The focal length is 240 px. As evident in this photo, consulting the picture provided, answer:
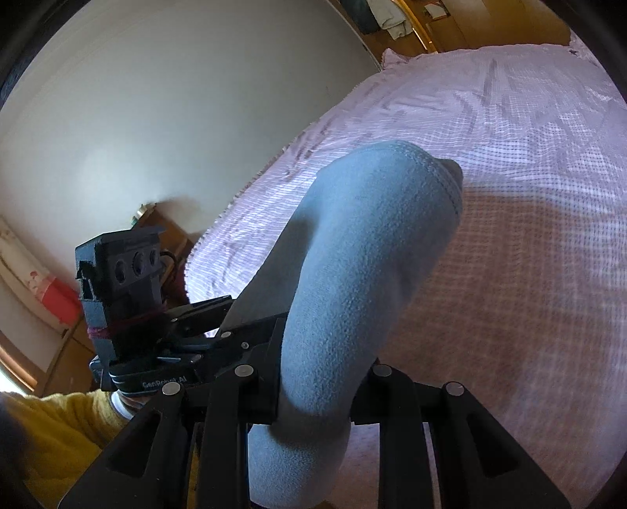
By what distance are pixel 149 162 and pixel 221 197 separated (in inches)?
25.73

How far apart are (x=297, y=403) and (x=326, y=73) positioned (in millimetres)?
2820

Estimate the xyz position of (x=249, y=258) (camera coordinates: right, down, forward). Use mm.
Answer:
(-128, -7, 466)

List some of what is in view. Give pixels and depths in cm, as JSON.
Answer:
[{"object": "pants", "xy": [364, 274], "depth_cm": 7.0}]

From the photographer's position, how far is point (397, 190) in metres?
0.070

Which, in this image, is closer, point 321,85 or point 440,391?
point 440,391

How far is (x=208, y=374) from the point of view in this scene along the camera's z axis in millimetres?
98

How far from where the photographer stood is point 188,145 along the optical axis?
1.471 metres

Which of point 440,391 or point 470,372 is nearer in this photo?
point 440,391

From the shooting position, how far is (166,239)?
1.449 m

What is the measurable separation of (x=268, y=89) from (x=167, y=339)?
2.250m

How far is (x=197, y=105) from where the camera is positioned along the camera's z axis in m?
1.413

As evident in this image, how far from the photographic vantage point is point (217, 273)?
0.541 meters

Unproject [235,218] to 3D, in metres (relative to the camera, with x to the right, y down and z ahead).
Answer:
(-0.231, -0.127, 0.673)

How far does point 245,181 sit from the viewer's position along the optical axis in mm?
1789

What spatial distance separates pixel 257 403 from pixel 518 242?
0.771 ft

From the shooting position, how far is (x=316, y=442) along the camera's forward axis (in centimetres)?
6.6

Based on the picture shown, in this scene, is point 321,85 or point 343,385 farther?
point 321,85
